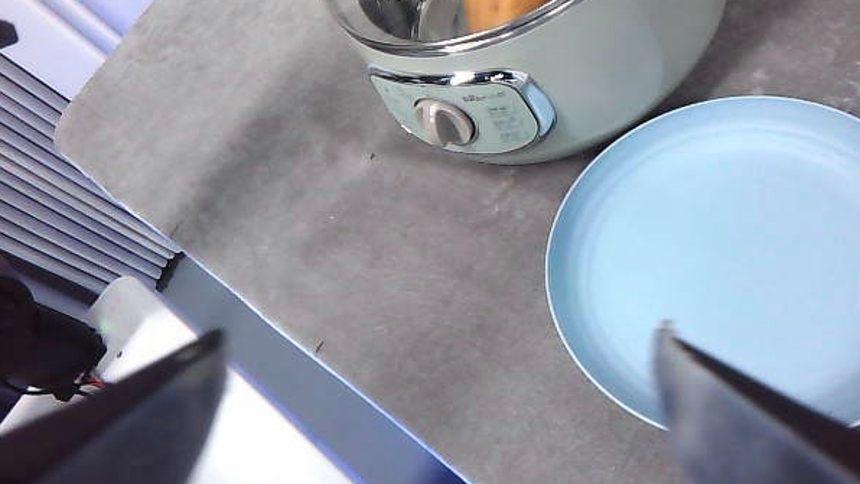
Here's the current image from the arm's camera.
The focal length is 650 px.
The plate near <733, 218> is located 11.6 in from the end effector's fingertips.
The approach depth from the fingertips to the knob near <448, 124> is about 10.7 in.
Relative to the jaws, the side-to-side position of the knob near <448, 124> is 0.2 in right.
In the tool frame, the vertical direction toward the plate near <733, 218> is down.
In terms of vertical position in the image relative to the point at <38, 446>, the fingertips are further up.
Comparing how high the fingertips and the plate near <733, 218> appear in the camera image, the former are lower.
